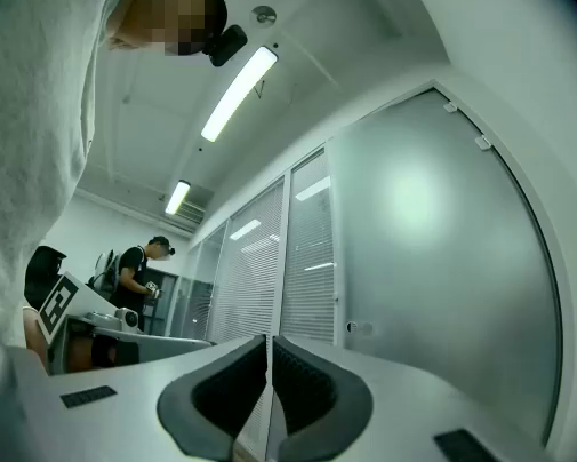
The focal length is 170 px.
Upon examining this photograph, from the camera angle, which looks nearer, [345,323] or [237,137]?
[345,323]

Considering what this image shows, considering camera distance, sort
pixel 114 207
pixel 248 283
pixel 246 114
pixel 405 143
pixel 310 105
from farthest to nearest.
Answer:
1. pixel 114 207
2. pixel 246 114
3. pixel 310 105
4. pixel 248 283
5. pixel 405 143

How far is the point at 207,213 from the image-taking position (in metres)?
3.575

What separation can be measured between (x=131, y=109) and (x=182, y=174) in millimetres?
1592

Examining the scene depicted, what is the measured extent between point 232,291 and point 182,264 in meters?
3.297

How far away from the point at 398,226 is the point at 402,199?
13.8 cm

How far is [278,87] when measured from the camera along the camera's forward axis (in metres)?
1.934

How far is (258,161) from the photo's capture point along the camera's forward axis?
2281 millimetres

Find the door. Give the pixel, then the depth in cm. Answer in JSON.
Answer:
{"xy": [425, 252], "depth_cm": 59.4}

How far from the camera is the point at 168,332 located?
119.84 inches

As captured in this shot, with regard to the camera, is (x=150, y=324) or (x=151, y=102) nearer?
(x=151, y=102)

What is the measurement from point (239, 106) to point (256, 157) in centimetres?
78.3

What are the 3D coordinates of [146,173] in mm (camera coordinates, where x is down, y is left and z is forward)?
(-1393, 3130, 3078)

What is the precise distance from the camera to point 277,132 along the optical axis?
7.205 feet

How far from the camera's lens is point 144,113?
1967 mm

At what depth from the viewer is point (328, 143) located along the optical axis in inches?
51.27

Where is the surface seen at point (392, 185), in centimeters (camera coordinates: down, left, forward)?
(-22.8, -51.6, 80.4)

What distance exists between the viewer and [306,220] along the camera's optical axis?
1171 mm
